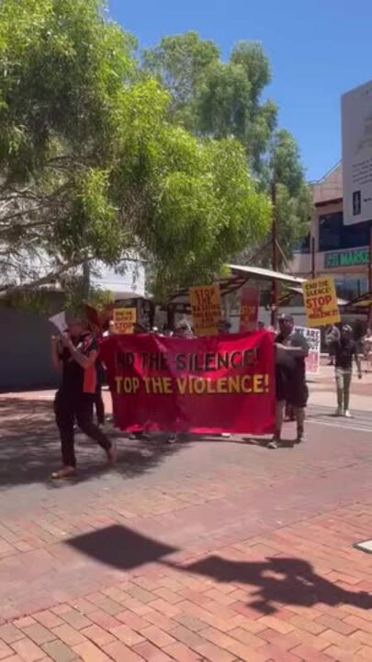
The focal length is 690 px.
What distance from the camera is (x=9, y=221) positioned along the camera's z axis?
365 inches

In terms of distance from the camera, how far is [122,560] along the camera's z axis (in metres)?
4.88

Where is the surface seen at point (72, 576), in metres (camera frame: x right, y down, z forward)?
(-0.76, 1.64, 4.61)

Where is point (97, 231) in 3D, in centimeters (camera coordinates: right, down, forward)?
(-90, -102, 704)

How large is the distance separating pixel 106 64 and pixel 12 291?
617 centimetres

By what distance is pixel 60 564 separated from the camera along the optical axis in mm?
4832

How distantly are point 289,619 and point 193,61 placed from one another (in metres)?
28.9

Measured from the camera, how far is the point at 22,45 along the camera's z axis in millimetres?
6461

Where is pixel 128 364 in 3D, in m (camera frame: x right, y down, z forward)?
(-0.80, 0.46, 9.48)

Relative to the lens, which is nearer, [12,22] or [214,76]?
[12,22]

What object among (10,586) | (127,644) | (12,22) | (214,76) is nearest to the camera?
(127,644)

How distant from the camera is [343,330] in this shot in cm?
1250

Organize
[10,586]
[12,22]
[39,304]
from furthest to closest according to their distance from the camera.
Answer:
[39,304] → [12,22] → [10,586]

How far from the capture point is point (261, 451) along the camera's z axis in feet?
28.8

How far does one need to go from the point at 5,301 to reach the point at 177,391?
7699mm

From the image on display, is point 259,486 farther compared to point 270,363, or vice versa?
point 270,363

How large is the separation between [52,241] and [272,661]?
228 inches

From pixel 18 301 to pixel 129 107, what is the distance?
7126 millimetres

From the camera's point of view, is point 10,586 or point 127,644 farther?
point 10,586

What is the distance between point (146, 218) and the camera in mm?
7805

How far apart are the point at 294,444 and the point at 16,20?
20.0ft

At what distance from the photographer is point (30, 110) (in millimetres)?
6871

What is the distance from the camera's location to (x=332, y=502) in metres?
6.43
